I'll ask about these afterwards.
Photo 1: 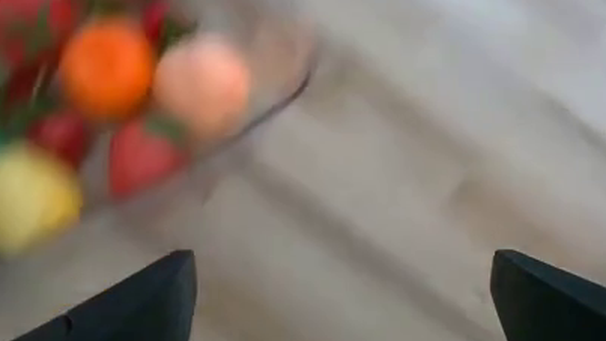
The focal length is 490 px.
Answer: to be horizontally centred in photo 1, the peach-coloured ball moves right.
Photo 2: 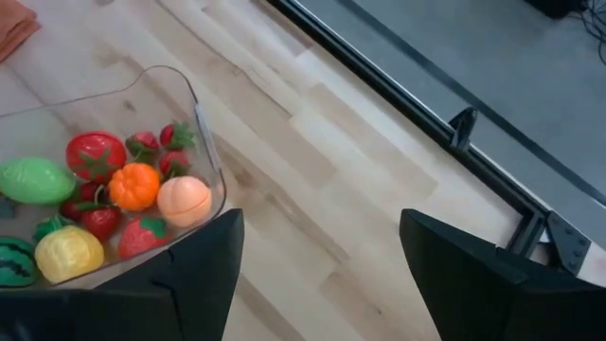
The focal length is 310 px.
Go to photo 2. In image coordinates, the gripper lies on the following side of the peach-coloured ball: right.
